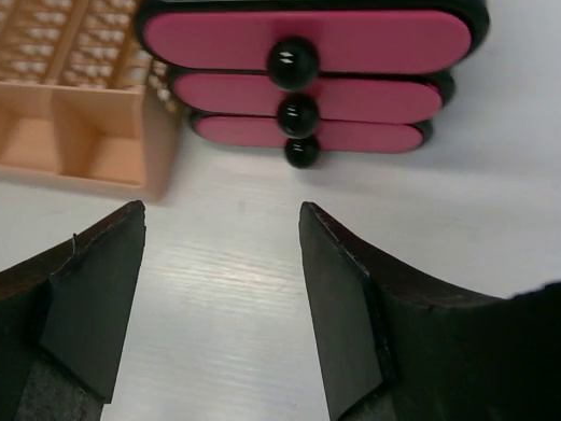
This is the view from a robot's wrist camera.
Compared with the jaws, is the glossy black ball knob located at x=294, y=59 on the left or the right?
right
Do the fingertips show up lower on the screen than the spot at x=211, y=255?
no
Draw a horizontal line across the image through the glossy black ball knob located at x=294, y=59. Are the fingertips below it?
yes
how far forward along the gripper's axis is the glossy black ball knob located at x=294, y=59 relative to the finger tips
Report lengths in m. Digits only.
0.109
